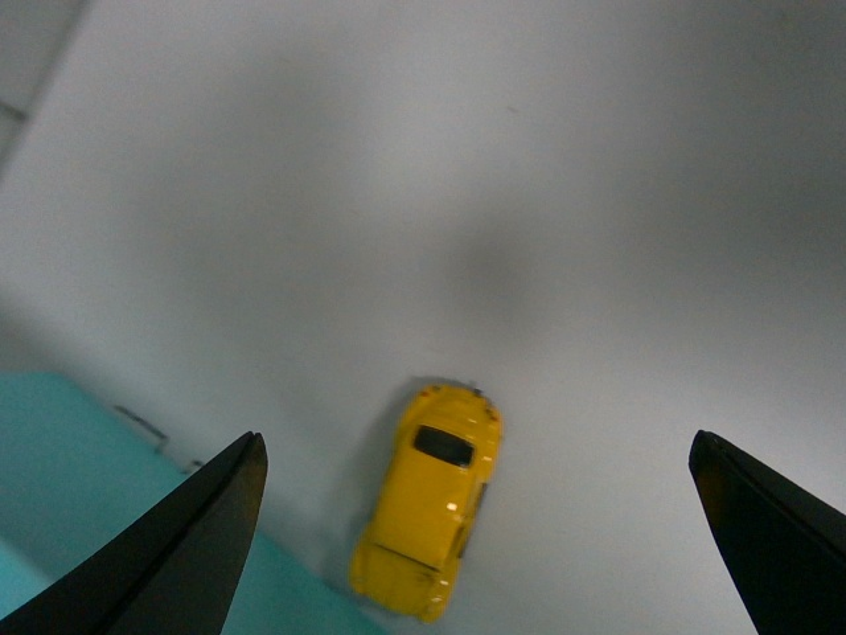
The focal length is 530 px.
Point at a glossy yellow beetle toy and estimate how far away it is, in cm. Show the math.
Pixel: (431, 516)
Opposite edges: (390, 608), (466, 387)
Apparent span = √((466 - 390)² + (608 - 387)²) = 234 px
Physical span ≈ 9.6 cm
Distance from the camera = focal length · physical span / apparent span = 530 · 9.6 / 234 = 21.7 cm
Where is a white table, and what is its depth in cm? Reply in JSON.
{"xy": [557, 200], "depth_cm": 24.1}
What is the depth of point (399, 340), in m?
0.258
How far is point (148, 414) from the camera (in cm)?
28.1
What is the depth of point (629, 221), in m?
0.233
